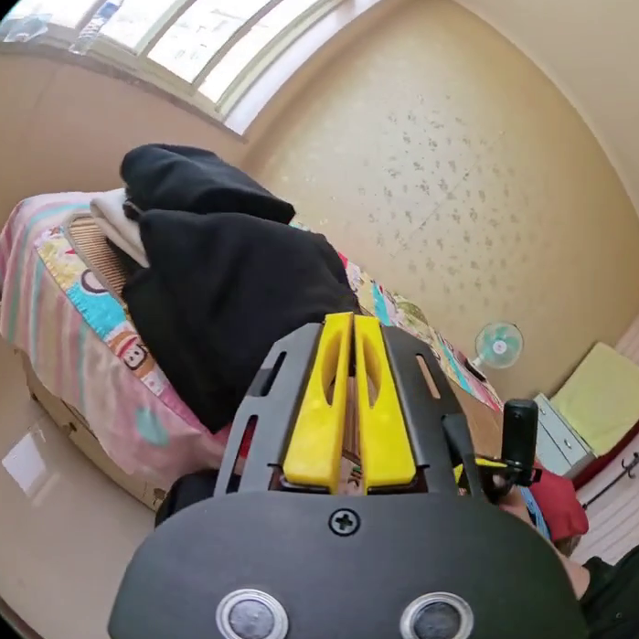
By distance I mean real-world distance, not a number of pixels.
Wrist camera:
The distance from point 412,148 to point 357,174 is 1.6 ft.
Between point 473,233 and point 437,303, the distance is 2.2 ft.
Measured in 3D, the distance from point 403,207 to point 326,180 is 2.1 ft.
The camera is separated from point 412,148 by 5.5 ft.
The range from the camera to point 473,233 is 5.9 ft.
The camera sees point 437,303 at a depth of 6.7 ft.
